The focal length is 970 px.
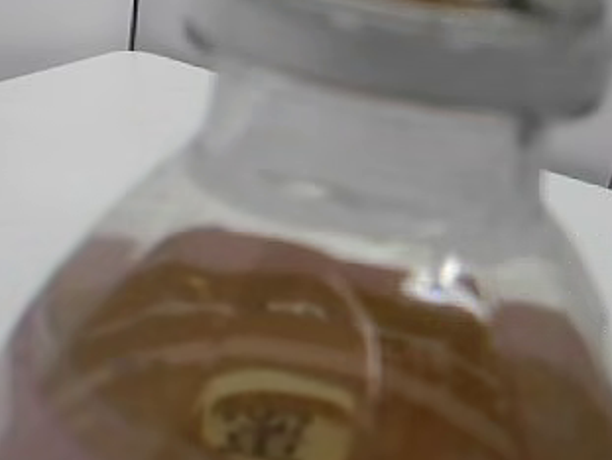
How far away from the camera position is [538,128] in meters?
0.669

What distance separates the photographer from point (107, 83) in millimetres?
698

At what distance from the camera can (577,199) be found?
631 mm

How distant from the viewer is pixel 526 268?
0.519 meters

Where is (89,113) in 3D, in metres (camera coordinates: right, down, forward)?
(-0.142, -0.077, 0.636)

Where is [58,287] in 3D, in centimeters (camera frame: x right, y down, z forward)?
(-10.9, 2.5, 42.0)

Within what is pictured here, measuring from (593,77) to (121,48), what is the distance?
0.369m

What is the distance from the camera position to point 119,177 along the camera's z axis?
547 mm

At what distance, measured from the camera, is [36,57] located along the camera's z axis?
28.56 inches

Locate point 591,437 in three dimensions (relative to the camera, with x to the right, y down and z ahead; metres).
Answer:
(0.112, 0.082, 0.386)

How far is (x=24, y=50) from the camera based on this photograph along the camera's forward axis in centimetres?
71.4

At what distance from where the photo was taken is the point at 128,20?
0.789 metres

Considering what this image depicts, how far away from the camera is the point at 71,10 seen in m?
0.736
